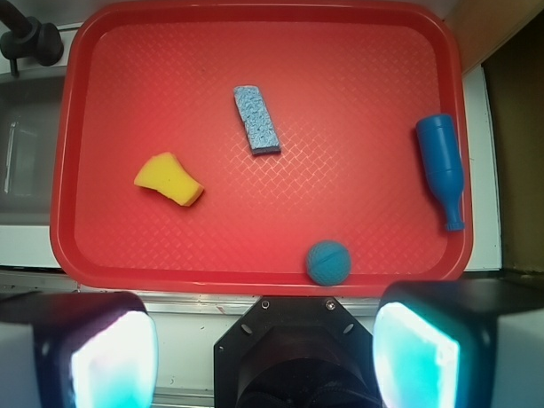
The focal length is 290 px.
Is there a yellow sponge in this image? yes
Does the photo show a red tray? yes
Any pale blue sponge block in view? yes
